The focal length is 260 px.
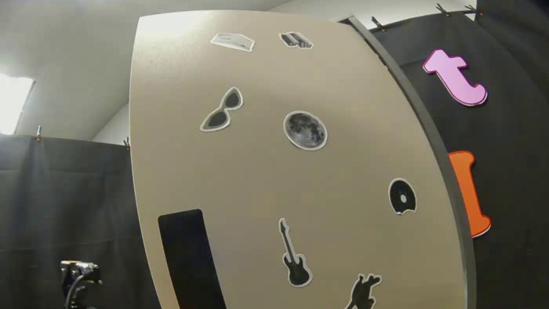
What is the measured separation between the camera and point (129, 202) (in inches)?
47.83

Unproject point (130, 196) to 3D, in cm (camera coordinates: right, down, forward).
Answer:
(-81.7, 23.9, 123.4)

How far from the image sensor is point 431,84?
0.804 metres

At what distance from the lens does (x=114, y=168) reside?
4.198 feet

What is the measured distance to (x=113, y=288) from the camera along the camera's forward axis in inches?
37.62

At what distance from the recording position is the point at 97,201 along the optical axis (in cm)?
114.6

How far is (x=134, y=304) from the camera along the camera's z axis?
93.5cm

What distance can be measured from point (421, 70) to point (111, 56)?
211.3cm

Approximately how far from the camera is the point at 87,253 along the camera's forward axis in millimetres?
996

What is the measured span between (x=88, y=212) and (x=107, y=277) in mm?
435

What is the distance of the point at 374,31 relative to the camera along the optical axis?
3.154 ft

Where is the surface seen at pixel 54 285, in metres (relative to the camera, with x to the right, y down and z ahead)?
(-1.143, 0.694, 0.731)

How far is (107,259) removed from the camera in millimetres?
1025

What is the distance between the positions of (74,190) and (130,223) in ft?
1.336

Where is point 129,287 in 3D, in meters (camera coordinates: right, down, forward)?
(-0.771, 0.767, 0.980)
